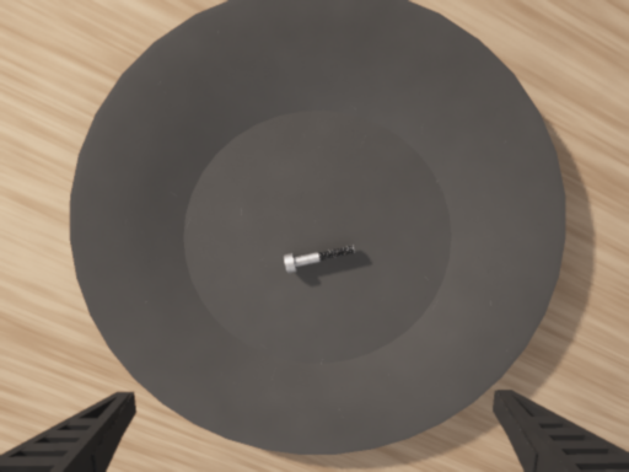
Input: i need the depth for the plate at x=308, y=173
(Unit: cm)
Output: 22.6 cm.
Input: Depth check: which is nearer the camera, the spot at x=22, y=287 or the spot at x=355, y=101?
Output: The spot at x=355, y=101.
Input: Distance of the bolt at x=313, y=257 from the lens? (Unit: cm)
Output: 23.2 cm.
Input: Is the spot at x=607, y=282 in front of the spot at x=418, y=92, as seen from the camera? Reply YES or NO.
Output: NO.
